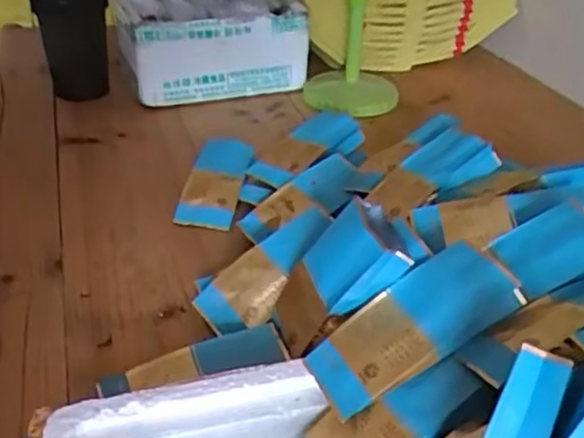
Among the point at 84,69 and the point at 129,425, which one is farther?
the point at 84,69

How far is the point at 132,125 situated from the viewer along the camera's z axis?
73.0 centimetres

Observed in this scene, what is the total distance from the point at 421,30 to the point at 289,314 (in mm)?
603

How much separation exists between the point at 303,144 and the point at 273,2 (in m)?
0.205

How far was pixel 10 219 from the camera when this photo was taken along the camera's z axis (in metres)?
0.617

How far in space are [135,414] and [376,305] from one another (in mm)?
157

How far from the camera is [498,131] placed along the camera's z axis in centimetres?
90.6

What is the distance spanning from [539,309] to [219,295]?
0.232m

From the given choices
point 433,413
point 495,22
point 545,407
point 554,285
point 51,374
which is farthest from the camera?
point 495,22

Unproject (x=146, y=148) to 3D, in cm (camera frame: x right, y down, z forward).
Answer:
(-15.9, -7.7, 72.9)

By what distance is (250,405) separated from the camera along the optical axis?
400 mm

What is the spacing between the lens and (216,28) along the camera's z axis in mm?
779

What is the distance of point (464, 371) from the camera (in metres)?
0.373

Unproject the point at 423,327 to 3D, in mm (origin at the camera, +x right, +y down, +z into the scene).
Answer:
(77, 63, 393)

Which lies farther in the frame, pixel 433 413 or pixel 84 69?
pixel 84 69

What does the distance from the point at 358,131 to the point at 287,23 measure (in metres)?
0.214

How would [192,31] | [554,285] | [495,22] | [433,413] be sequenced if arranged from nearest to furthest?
1. [433,413]
2. [554,285]
3. [192,31]
4. [495,22]

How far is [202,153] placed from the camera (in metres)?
0.685

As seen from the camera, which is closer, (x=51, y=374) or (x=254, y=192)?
(x=51, y=374)

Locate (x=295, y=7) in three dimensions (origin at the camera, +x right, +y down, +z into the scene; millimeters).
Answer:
(4, -251, 793)

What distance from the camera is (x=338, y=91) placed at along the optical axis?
2.842 feet

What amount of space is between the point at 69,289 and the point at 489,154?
36.2 cm

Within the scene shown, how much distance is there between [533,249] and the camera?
42.0 cm
